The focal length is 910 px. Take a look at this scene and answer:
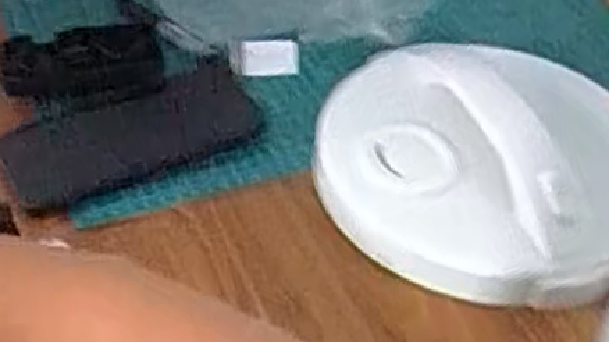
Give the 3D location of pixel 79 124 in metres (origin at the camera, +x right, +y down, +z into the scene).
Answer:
(-0.151, -0.031, 0.607)

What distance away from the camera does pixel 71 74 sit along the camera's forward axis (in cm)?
61.4

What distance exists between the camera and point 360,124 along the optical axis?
21.83 inches

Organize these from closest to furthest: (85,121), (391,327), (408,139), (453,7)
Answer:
(391,327)
(408,139)
(85,121)
(453,7)

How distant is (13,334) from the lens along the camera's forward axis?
0.298 m

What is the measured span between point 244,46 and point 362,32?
9.0 centimetres

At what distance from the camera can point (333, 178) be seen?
536 mm

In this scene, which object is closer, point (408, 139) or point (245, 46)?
point (408, 139)

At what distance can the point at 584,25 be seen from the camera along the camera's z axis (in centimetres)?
71.6

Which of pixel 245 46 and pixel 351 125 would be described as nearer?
pixel 351 125

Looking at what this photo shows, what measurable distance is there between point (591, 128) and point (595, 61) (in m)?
0.221

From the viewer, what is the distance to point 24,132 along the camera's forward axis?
590 mm

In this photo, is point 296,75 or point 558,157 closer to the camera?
point 558,157

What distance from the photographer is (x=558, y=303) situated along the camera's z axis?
0.495 metres

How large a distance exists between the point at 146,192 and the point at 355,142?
13.0 centimetres

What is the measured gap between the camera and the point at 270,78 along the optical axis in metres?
0.640

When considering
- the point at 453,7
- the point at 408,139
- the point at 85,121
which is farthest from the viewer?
the point at 453,7

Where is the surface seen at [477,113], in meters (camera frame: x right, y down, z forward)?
(0.102, -0.034, 0.546)

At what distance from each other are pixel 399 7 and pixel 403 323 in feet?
0.911

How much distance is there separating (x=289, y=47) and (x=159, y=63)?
3.65 inches

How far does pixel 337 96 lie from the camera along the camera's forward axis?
1.907ft

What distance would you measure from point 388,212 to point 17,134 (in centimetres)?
25.3

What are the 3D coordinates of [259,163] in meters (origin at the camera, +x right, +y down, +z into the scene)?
(-0.029, -0.005, 0.574)
